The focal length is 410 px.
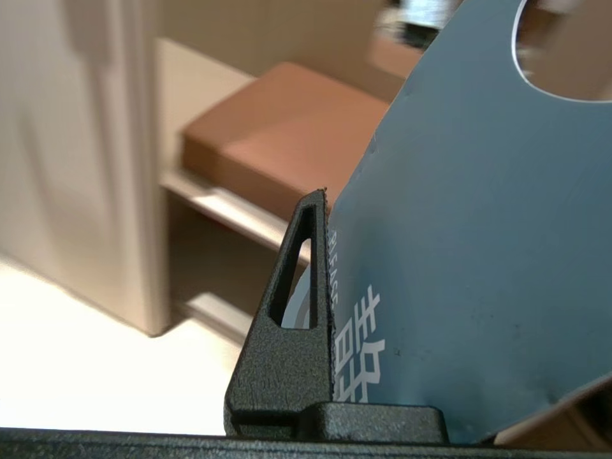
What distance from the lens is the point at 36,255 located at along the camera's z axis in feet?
3.185

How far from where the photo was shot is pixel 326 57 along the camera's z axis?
100.1 cm

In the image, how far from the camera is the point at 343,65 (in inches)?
39.08

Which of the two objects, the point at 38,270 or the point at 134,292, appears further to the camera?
the point at 38,270

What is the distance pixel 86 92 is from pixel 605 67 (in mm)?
894

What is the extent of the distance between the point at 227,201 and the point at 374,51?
0.514 meters

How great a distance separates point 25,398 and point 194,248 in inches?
19.57

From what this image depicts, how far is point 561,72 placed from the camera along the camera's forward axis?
80.0 centimetres

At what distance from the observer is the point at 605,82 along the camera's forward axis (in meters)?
0.773

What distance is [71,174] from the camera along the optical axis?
708mm

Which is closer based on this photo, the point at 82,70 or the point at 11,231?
the point at 82,70

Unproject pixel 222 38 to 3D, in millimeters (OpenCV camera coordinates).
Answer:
(-222, -505, 1083)

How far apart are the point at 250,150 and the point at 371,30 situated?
427 mm

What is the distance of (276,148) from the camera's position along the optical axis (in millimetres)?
764

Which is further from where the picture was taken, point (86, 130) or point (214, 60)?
point (214, 60)

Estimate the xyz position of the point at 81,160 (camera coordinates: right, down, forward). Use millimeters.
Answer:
(-373, -113, 673)

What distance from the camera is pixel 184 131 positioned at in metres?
0.756
